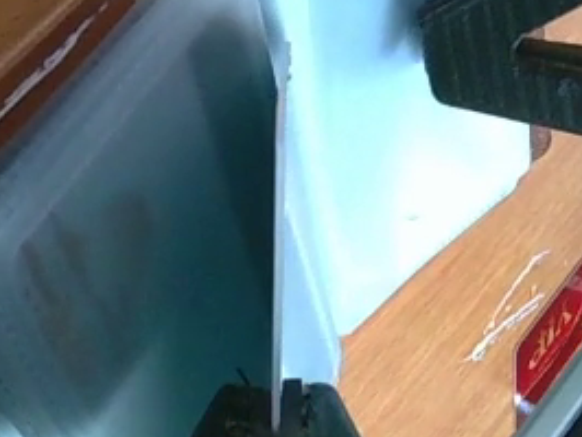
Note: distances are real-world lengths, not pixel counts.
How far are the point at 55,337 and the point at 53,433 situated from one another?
0.040 feet

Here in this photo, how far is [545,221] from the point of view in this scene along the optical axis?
0.869 feet

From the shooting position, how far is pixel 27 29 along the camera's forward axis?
0.331 ft

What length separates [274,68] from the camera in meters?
0.117

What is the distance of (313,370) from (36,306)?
0.197 feet

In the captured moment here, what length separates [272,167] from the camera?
0.396 feet

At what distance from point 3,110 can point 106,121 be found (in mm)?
11

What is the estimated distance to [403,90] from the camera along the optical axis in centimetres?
14.9

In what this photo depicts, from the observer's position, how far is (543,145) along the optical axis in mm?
217

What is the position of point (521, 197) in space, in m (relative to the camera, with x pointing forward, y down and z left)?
(0.241, -0.006, -0.064)

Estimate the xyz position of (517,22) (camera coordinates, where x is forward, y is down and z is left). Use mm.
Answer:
(137, -32, -37)

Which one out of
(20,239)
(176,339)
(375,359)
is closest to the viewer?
(20,239)

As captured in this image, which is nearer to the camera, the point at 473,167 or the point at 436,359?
the point at 473,167

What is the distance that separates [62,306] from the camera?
9.9 cm

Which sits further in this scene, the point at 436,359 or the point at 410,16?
the point at 436,359

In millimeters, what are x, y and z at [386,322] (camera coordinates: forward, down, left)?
(208, 24, -22)

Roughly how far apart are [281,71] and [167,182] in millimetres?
24

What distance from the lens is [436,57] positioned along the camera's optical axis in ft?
0.472

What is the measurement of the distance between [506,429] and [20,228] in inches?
10.14

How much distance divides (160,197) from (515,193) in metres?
0.152

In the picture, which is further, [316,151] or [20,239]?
[316,151]

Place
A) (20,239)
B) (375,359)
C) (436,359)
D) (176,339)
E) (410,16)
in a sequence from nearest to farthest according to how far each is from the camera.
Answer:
(20,239) < (176,339) < (410,16) < (375,359) < (436,359)

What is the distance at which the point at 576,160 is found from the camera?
26.5 centimetres
